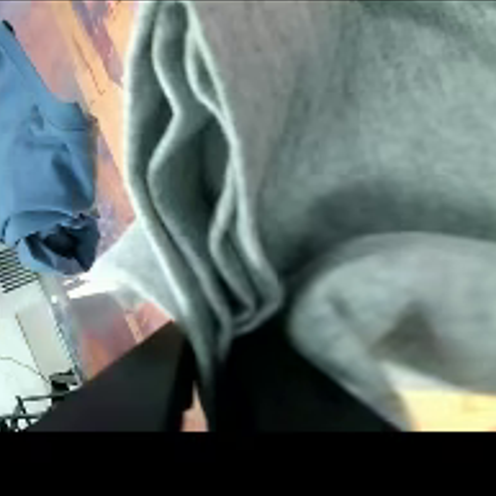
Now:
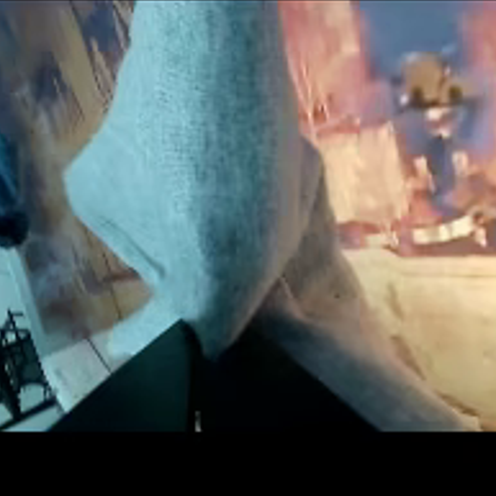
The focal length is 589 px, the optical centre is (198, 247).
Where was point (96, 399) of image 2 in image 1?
on the gripper
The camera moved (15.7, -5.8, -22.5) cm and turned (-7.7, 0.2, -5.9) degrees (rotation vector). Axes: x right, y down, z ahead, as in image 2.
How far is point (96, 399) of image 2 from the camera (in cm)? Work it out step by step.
Match in image 1: it moves with the camera, so can't triangulate
Estimated depth ≈ 12.9 cm
